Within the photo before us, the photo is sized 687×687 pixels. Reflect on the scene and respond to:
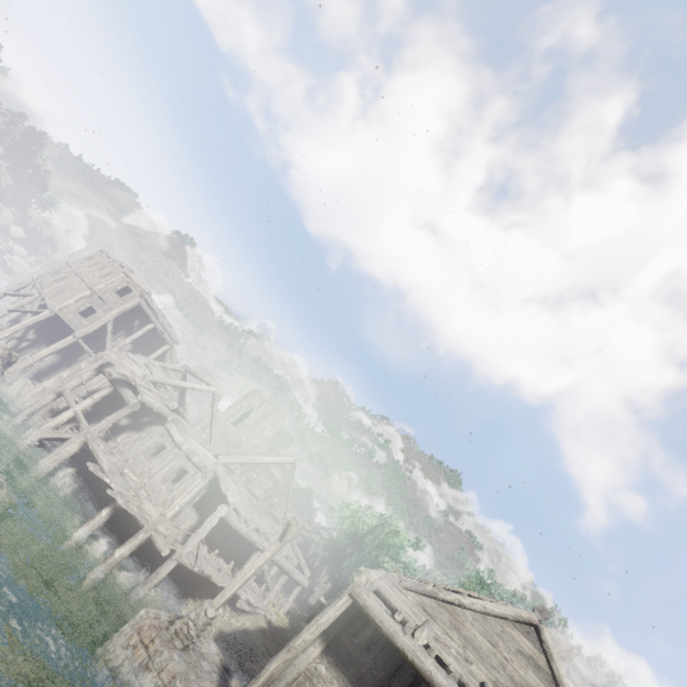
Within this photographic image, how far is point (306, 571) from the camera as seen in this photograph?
25.2 metres

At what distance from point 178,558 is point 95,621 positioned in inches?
143

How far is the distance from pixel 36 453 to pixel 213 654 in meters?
13.0

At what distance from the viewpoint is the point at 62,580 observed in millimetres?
13170

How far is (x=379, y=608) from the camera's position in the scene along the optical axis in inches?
452

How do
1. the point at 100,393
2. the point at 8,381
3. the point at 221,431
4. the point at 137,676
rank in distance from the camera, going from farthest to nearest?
the point at 221,431
the point at 8,381
the point at 100,393
the point at 137,676

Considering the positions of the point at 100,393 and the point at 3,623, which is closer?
the point at 3,623

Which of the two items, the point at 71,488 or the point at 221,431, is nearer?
the point at 71,488

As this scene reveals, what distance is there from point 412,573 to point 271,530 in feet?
59.0

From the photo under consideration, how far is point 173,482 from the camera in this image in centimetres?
3075

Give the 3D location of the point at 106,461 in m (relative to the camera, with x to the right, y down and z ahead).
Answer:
(-10.02, 5.11, 17.87)

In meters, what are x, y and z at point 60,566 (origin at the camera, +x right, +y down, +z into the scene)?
(-9.31, 7.44, 13.77)

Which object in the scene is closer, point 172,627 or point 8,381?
point 172,627

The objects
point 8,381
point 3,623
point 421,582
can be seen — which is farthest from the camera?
point 8,381

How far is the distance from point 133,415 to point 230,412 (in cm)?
1994

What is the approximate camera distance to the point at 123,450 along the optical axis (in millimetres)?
21146

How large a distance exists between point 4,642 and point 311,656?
8023 millimetres

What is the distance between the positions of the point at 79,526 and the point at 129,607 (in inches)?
168

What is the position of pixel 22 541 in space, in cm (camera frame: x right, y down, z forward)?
(-1003, 630, 1320)

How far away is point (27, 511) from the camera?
15032 millimetres

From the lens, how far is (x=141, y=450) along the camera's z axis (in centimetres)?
2094

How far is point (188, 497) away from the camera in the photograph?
18304mm

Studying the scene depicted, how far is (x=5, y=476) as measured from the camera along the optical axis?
571 inches
